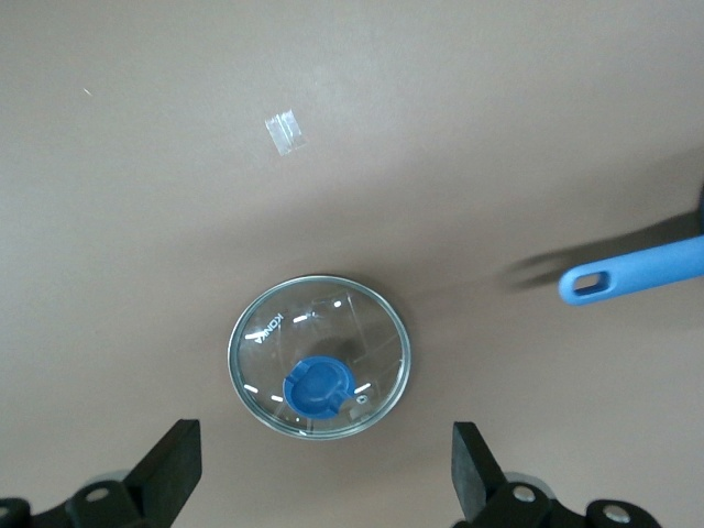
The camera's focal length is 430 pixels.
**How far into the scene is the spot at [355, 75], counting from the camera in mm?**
approx. 343 mm

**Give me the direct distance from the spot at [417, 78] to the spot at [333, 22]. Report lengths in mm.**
approx. 79 mm

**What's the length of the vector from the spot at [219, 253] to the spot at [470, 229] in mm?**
approx. 224 mm

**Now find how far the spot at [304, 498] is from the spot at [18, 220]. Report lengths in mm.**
approx. 382 mm

